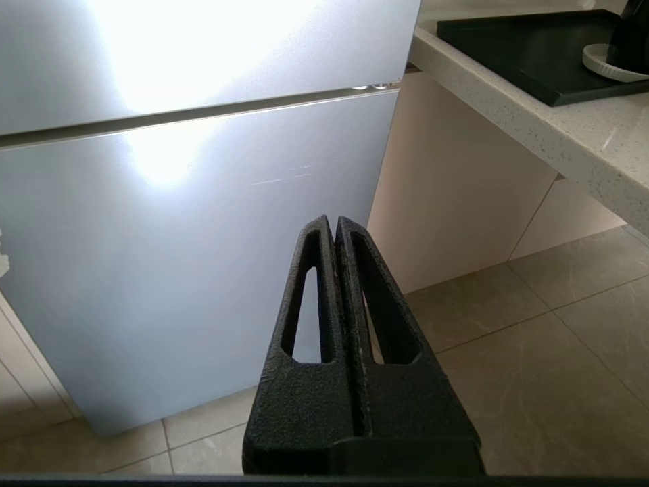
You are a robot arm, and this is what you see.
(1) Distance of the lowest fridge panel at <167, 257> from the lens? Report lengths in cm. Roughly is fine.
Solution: Approximately 68 cm.
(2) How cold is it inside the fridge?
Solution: I can't tell the temperature inside the fridge from this photo.
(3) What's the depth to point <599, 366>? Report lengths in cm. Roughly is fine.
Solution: Approximately 128 cm.
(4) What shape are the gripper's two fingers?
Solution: Long and tapered, narrowing toward the tips
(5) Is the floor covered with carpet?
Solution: No, it's tiled
